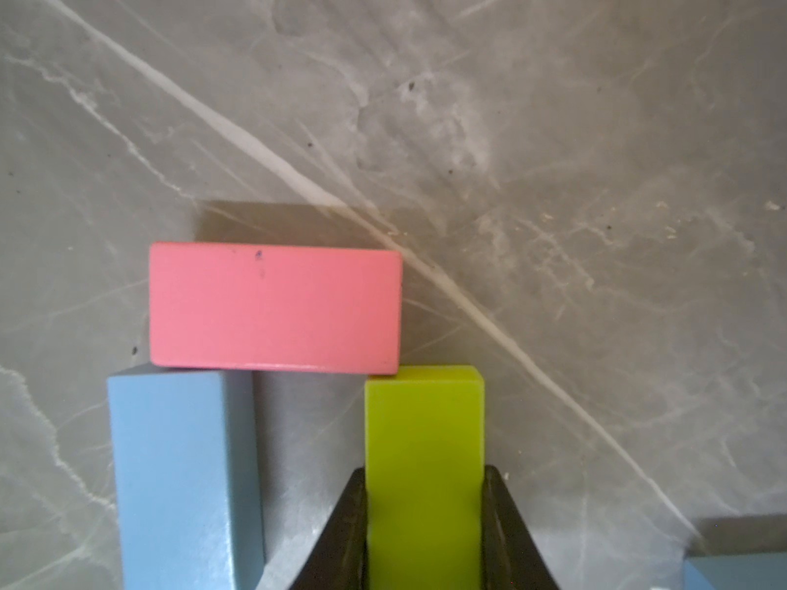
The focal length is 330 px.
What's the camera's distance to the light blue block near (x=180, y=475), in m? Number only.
0.083

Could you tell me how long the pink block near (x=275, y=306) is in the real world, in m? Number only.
0.060

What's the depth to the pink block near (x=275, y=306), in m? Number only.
0.080

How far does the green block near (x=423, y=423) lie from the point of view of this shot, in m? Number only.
0.079

